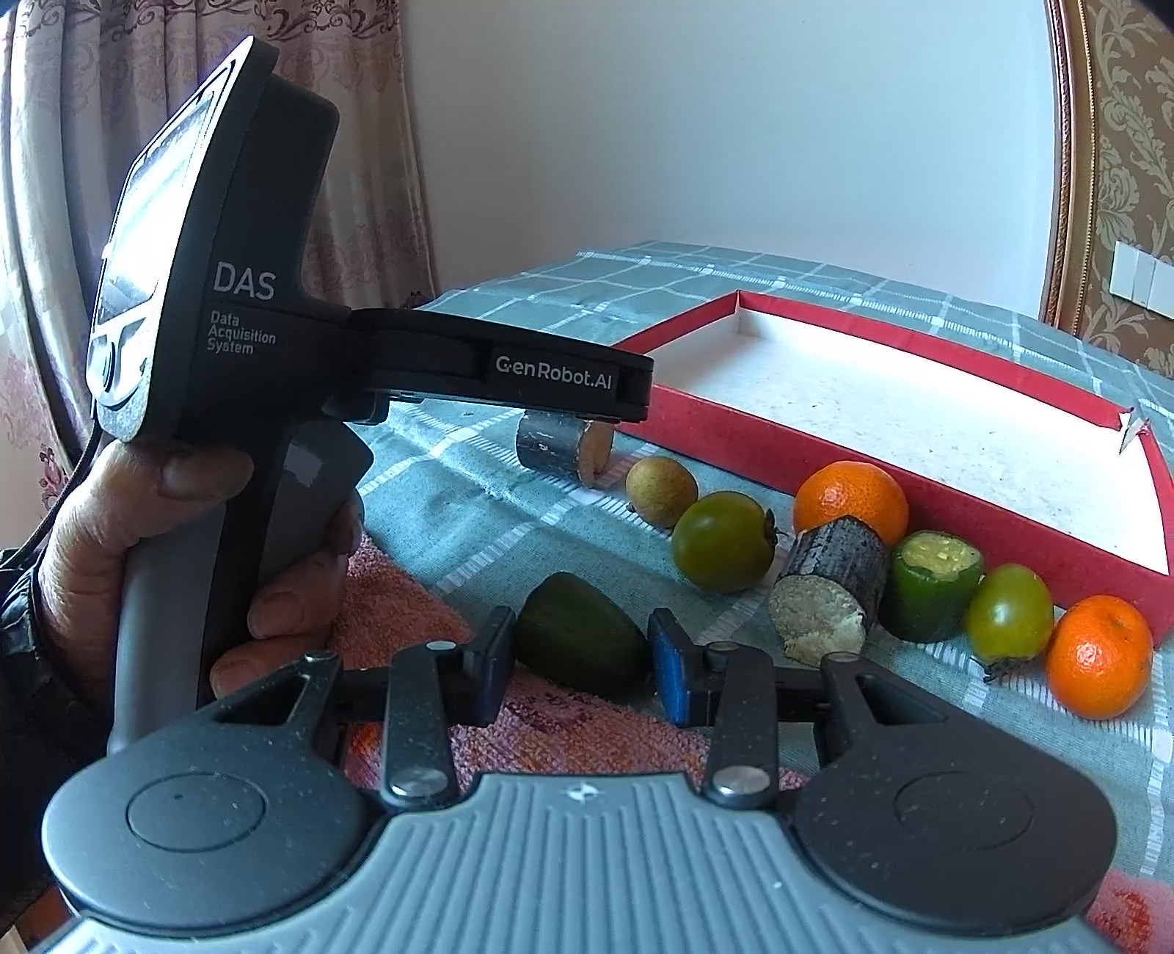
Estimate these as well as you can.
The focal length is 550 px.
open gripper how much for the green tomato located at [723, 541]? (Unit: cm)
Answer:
Approximately 3cm
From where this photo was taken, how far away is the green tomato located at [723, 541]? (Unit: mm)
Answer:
Approximately 175mm
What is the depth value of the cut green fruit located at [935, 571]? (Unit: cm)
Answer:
Approximately 15cm
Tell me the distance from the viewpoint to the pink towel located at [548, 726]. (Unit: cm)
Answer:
Approximately 13cm
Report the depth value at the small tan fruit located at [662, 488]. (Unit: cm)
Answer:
Approximately 21cm
